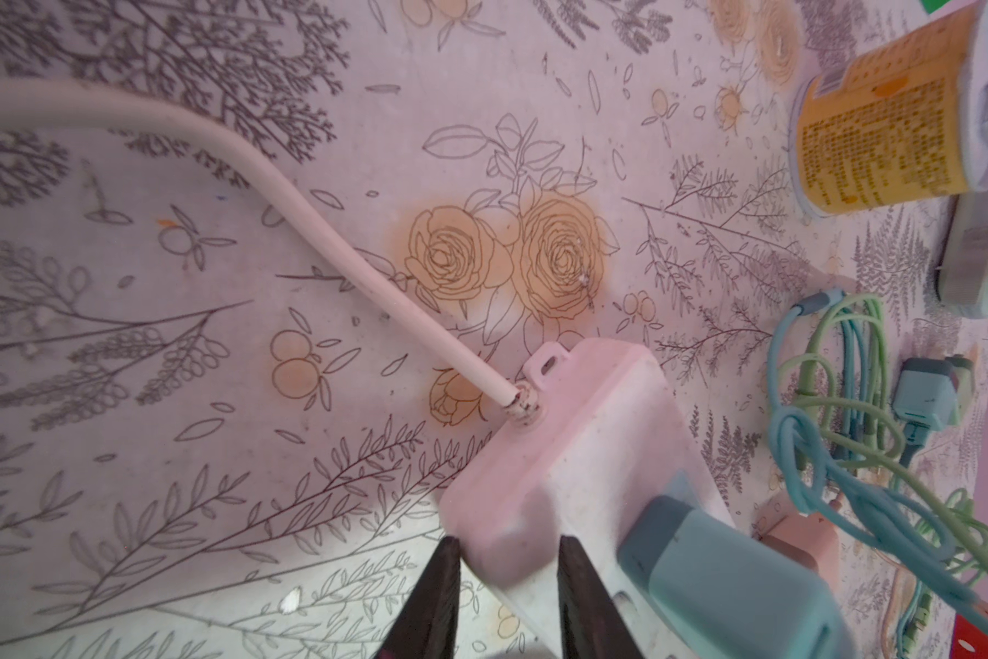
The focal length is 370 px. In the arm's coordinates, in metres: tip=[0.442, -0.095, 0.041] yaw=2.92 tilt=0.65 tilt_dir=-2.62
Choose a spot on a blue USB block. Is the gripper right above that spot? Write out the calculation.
Blue USB block: pixel (744, 605)
Spot straight below the gripper: (508, 559)
Error right in the image ≈ 0.042 m
Error up in the image ≈ -0.005 m
Image right, in the arm's axes = (cos(yaw), sin(yaw)) = (cos(2.92), sin(2.92)) = (-0.976, 0.220)
Image up, in the arm's axes = (-sin(yaw), cos(yaw)) = (-0.220, -0.976)
Move = error right * image right + error up * image up = 0.042 * (-0.976, 0.220) + (-0.005) * (-0.220, -0.976) = (-0.040, 0.014) m
Target = tip + move = (0.442, -0.095) + (-0.040, 0.014) = (0.402, -0.081) m
Distance to move = sqrt((-0.040)^2 + 0.014^2) = 0.042 m
Lined up (within 0.02 m)? 0.042 >= 0.02, so no
